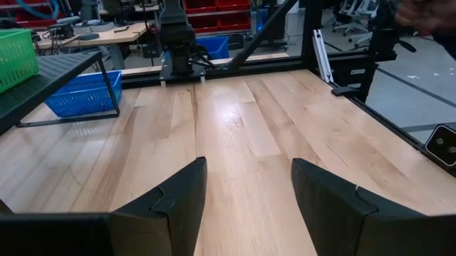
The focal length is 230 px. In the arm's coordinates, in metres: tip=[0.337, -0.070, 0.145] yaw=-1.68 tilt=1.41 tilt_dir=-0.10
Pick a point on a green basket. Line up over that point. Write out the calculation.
Green basket: at (18, 57)
Going straight down, the gripper lands: below the picture
Offset right in the picture ≈ -0.279 m
Offset up in the picture ≈ 0.214 m
Picture right, in the arm's axes = (cos(yaw), sin(yaw)) = (cos(-1.68), sin(-1.68)) = (-0.109, -0.994)
Picture up, in the arm's axes = (-sin(yaw), cos(yaw)) = (0.994, -0.109)
Move = offset right · picture right + offset up · picture up = -0.279 · (-0.109, -0.994) + 0.214 · (0.994, -0.109) = (0.243, 0.254) m
Target = tip + move = (0.337, -0.070) + (0.243, 0.254) = (0.580, 0.184) m
Distance to move = √(0.243² + 0.254²) = 0.352 m
Lined up before moving (within 0.02 m)? 0.352 ≥ 0.02, so no
